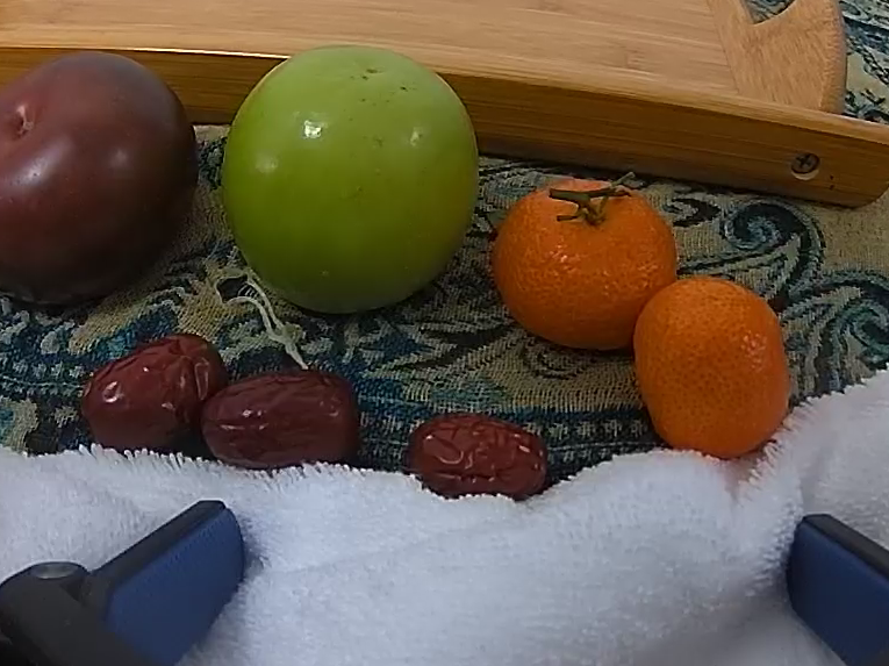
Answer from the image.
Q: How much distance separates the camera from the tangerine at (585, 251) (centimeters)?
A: Depth: 17.9 cm.
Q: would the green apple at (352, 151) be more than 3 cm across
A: yes
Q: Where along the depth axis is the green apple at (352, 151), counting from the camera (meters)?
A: Roughly 0.168 m.
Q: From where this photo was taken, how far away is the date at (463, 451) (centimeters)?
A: That's 15.7 cm.
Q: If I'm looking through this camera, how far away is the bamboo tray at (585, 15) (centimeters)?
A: About 30.3 cm.
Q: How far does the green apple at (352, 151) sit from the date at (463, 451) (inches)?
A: It comes to 2.5 in.
